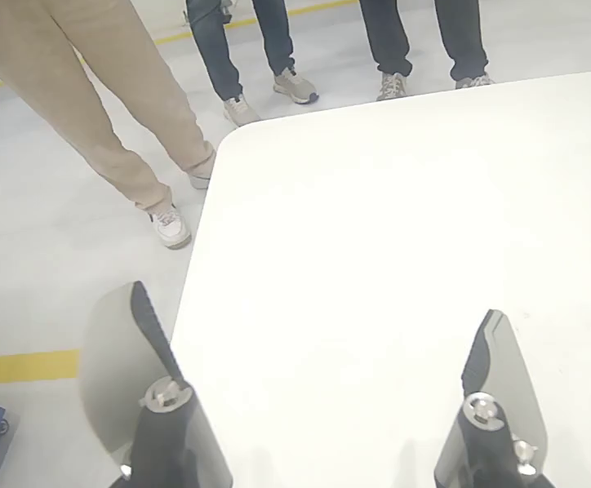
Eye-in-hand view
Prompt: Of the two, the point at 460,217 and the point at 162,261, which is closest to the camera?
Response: The point at 460,217

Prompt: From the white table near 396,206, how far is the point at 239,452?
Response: Approximately 10.7in

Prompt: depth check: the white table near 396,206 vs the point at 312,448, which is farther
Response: The white table near 396,206

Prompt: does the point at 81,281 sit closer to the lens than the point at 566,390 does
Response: No

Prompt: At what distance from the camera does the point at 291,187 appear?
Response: Approximately 18.0in

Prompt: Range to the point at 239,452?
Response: Approximately 10.2in

